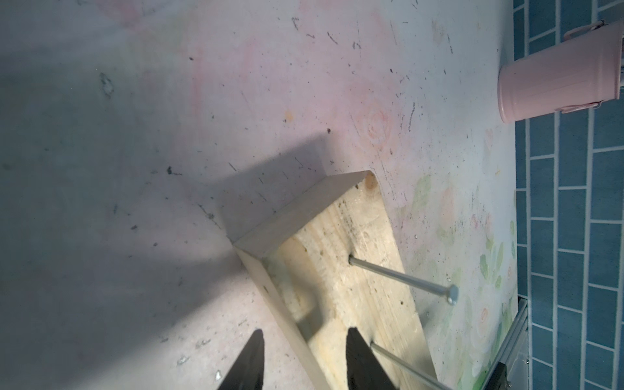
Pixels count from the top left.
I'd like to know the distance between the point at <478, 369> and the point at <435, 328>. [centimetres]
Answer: 20.4 centimetres
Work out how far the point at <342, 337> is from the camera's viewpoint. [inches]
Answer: 4.3 inches
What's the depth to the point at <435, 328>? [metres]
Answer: 0.261 metres
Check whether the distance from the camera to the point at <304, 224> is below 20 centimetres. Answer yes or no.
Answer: Yes
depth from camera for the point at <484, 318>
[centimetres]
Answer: 36.7 centimetres
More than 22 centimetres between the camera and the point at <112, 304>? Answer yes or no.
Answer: No
